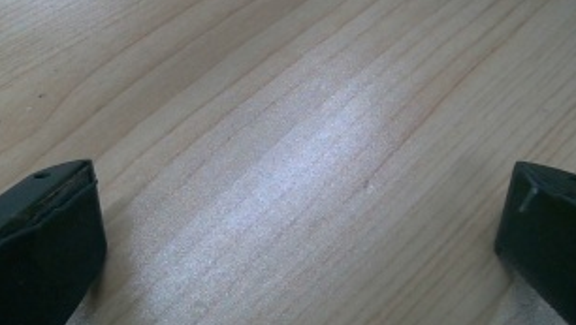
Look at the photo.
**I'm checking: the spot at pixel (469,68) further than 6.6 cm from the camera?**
Yes.

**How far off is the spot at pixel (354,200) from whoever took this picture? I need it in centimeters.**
Estimated at 10.4 cm.

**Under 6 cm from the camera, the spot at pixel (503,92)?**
No.

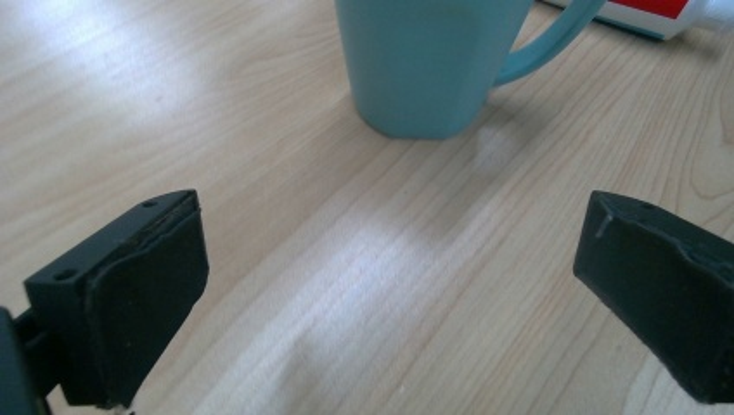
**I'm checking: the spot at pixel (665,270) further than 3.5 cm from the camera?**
Yes.

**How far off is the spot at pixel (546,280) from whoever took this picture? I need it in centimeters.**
Estimated at 15.9 cm.

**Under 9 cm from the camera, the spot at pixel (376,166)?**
No.

